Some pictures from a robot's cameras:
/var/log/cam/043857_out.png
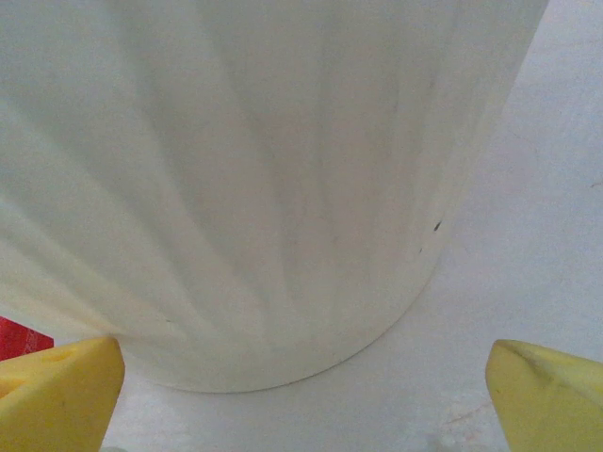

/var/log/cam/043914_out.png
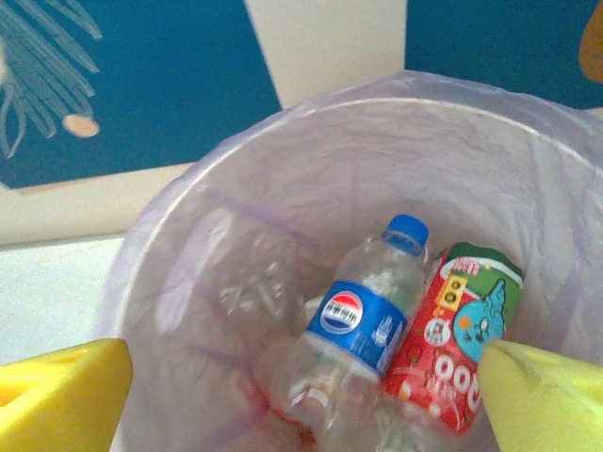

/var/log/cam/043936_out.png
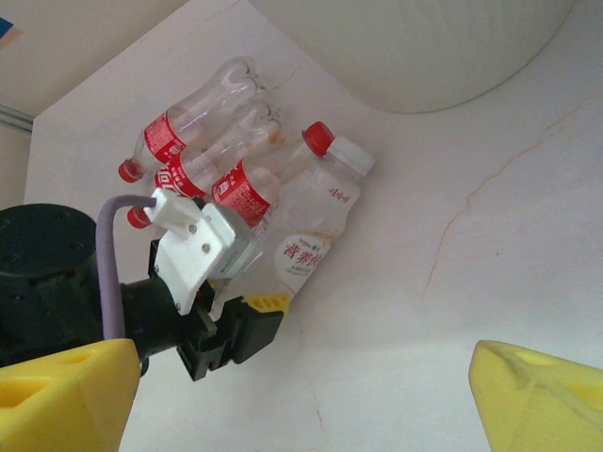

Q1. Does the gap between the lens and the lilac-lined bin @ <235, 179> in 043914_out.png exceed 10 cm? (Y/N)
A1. Y

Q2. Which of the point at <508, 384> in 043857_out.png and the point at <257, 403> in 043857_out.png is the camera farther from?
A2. The point at <257, 403> in 043857_out.png

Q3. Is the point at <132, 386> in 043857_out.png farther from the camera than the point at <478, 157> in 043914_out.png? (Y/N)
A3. N

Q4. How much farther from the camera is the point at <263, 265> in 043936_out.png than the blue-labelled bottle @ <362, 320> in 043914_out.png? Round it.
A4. 9 cm

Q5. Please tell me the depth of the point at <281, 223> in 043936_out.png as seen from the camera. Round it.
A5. 32 cm

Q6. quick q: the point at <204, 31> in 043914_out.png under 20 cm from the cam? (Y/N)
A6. N

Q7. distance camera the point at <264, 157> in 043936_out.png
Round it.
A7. 36 cm

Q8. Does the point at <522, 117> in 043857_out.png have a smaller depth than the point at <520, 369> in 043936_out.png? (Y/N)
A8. N

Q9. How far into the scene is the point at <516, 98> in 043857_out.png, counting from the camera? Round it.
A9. 25 cm

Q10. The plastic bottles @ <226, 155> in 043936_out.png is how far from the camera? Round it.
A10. 40 cm

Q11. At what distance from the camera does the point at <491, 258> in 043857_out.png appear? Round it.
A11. 17 cm

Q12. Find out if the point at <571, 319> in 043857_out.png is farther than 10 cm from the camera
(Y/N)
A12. Y

